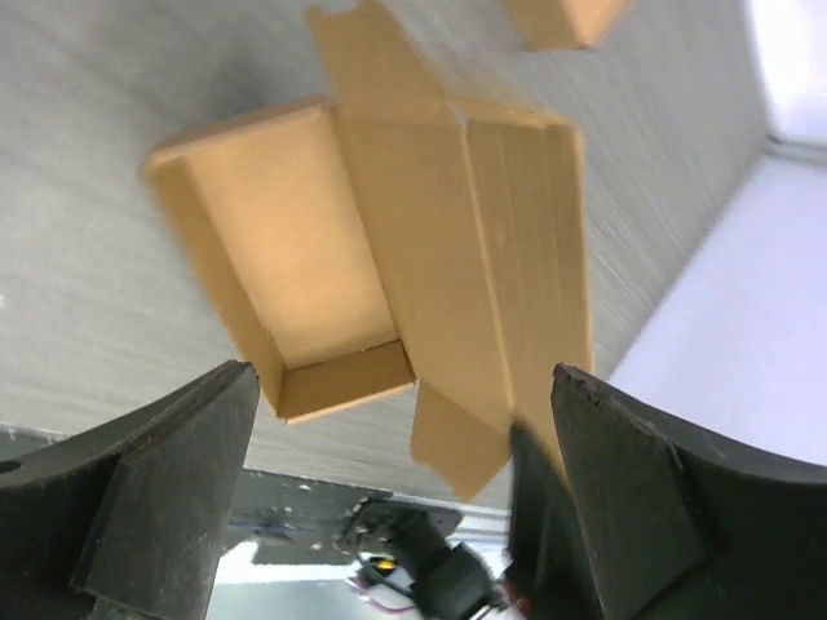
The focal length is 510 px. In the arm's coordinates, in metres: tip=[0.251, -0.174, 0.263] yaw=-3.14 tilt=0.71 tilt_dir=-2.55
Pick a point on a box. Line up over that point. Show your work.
Box: at (552, 25)
Where the gripper would land: (200, 205)
Gap right in the image ~ 0.276 m
Gap up in the image ~ 0.095 m
Image right, in the arm's axes = (cos(yaw), sin(yaw)) = (cos(-3.14), sin(-3.14)) = (-1.000, -0.002)
Image up, in the arm's axes = (-sin(yaw), cos(yaw)) = (0.002, -1.000)
Move = gap right * image right + gap up * image up = 0.276 * (-1.000, -0.002) + 0.095 * (0.002, -1.000) = (-0.276, -0.096) m
New position = tip + move = (0.251, -0.174) + (-0.276, -0.096) = (-0.025, -0.270) m
Distance to move = sqrt((-0.276)**2 + (-0.096)**2) = 0.292 m
Already lined up (within 0.02 m)? 0.292 >= 0.02, so no
